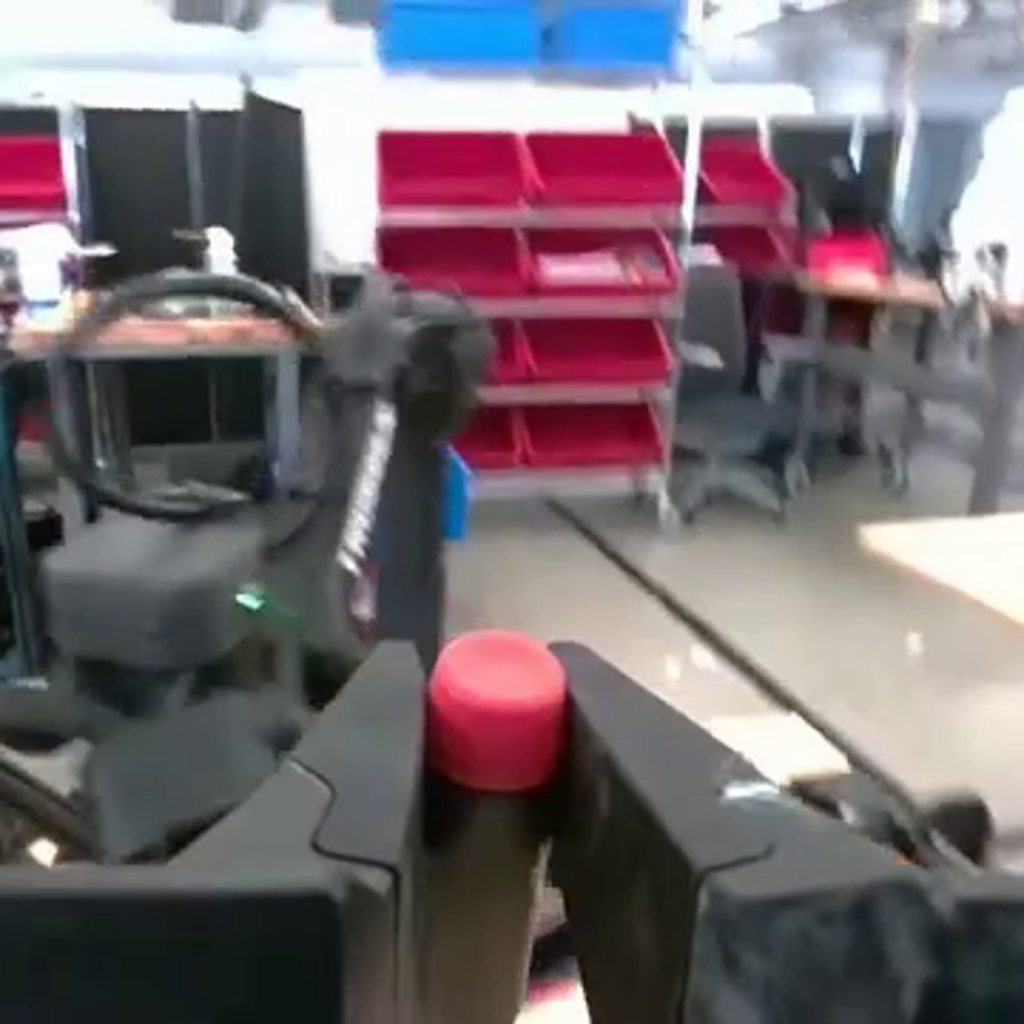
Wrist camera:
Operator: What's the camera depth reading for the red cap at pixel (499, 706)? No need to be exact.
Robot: It's 3 inches away.
